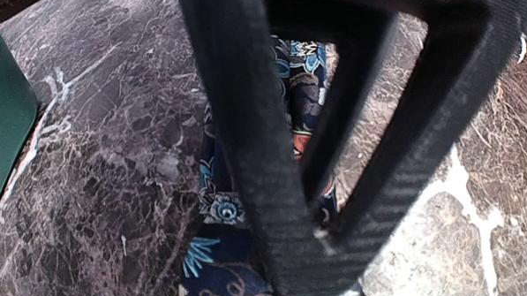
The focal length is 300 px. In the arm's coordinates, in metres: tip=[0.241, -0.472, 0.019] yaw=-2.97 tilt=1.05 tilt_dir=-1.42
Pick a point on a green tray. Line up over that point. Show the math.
Green tray: pixel (18, 101)
Where the gripper would land: (282, 271)
Gap right in the image ≈ -0.135 m
Gap up in the image ≈ 0.064 m
Image right, in the arm's axes = (cos(yaw), sin(yaw)) = (cos(-2.97), sin(-2.97)) = (-0.985, -0.171)
Image up, in the arm's axes = (-sin(yaw), cos(yaw)) = (0.171, -0.985)
Move = gap right × image right + gap up × image up = -0.135 × (-0.985, -0.171) + 0.064 × (0.171, -0.985) = (0.144, -0.040) m
Goal = tip + move = (0.241, -0.472) + (0.144, -0.040) = (0.385, -0.512) m
Distance to move = √(0.144² + (-0.040)²) = 0.149 m
Lined up before moving (within 0.02 m)? 0.149 ≥ 0.02, so no
